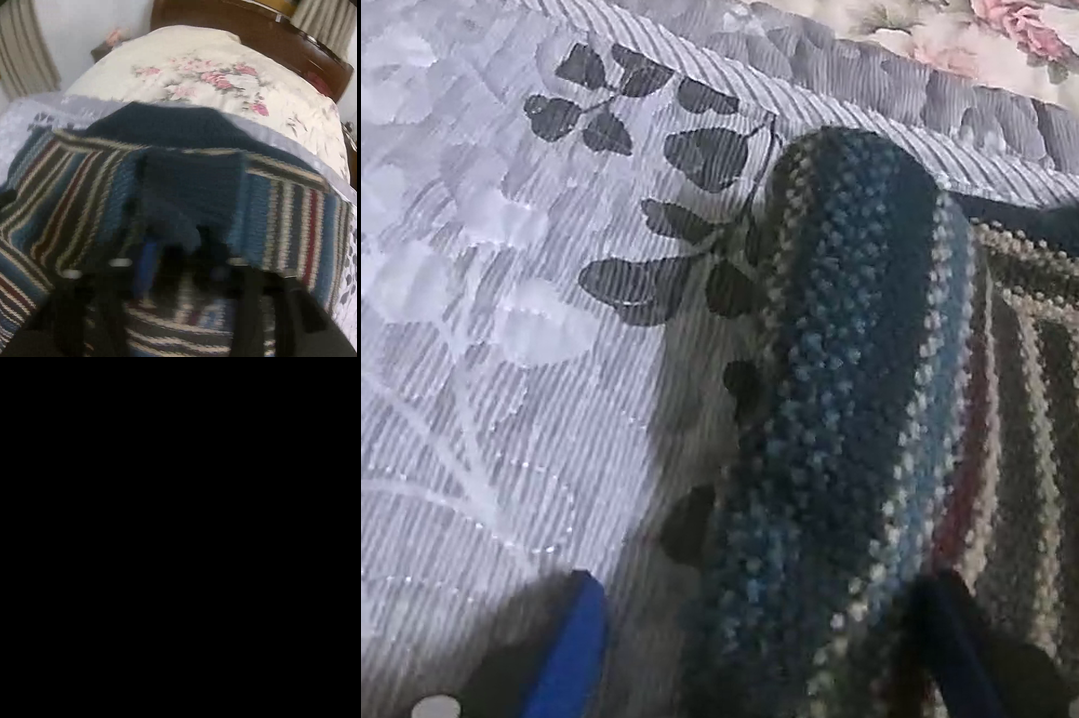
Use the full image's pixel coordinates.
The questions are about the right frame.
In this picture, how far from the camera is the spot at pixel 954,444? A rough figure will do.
12 cm.
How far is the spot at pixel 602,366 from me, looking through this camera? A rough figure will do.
14 cm.
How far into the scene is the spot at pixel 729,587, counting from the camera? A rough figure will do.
10 cm.
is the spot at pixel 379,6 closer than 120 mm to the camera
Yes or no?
No.
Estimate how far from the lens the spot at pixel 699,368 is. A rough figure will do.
15 cm.
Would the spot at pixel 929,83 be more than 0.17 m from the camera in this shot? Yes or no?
Yes.
